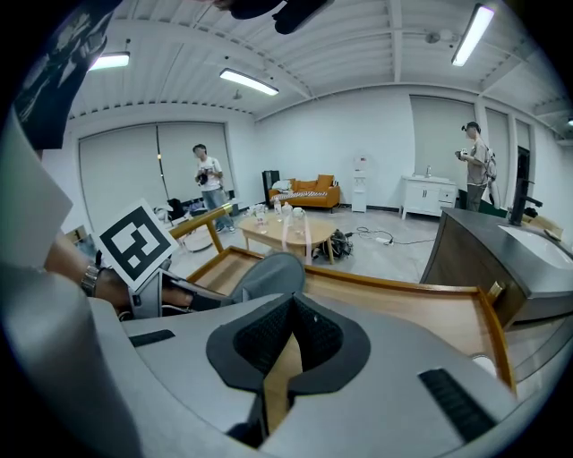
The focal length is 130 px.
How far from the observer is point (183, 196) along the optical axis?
8.257 feet

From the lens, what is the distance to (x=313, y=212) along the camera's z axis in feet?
9.455

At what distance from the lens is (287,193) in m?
3.301

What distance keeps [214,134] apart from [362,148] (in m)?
3.503

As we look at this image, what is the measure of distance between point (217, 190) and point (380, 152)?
3169mm

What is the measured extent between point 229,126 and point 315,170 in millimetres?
2519

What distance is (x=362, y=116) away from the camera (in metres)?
2.109

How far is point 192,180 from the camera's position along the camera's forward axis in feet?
8.607

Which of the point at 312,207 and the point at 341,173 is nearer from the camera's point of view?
the point at 341,173

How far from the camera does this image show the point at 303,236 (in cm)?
92.9

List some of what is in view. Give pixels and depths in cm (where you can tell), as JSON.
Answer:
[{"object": "orange sofa", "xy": [309, 186], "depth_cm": 320.7}, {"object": "low table", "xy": [277, 232], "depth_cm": 104.6}, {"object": "white cabinet", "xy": [430, 192]}]

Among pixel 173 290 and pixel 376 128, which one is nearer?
pixel 173 290

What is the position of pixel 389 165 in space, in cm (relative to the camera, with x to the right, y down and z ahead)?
(188.2, -123.7, 220.9)

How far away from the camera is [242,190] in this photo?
11.753 feet

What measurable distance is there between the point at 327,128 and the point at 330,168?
92.7 centimetres

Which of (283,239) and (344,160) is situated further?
(344,160)

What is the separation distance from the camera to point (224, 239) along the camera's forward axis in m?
2.082

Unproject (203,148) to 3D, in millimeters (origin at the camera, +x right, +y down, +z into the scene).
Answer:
(-1460, -1300, 1756)
